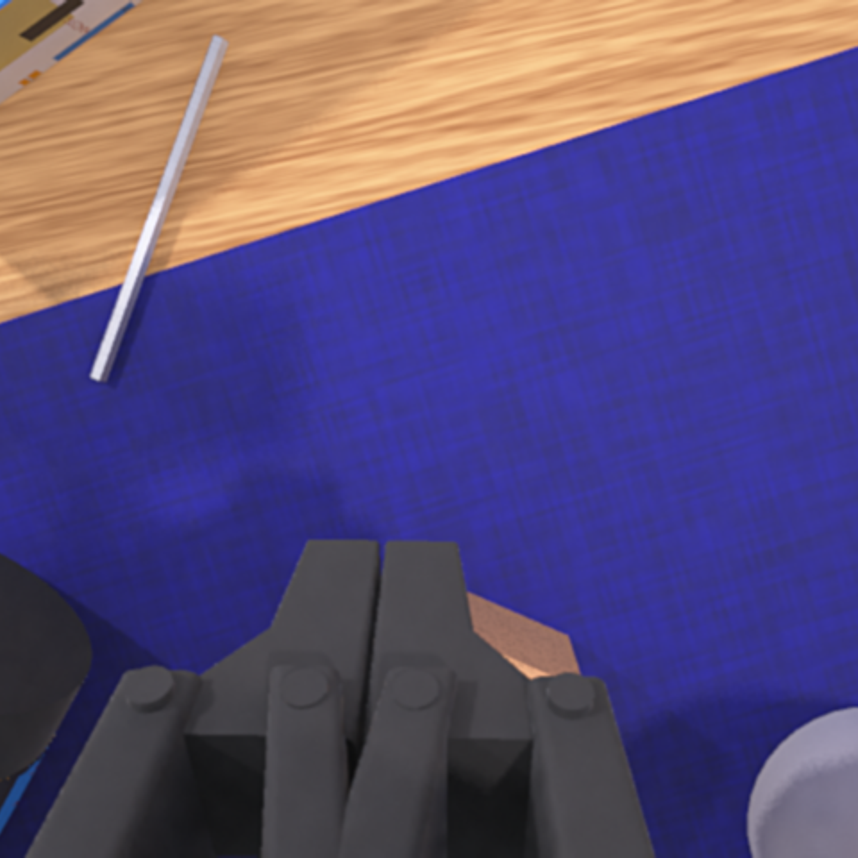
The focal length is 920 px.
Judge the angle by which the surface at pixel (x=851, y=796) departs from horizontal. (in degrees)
84
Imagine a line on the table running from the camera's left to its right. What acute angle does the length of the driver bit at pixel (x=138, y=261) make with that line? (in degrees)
69
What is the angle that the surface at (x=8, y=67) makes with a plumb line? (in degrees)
9
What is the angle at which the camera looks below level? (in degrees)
84
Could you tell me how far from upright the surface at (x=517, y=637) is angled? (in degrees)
0
